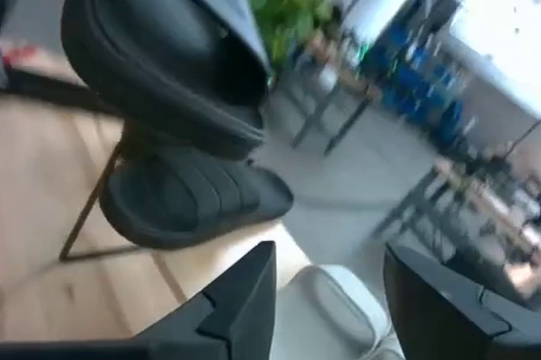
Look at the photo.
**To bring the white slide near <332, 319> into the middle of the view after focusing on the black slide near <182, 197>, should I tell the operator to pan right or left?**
right

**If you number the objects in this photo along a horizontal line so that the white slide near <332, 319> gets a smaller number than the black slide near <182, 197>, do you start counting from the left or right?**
right

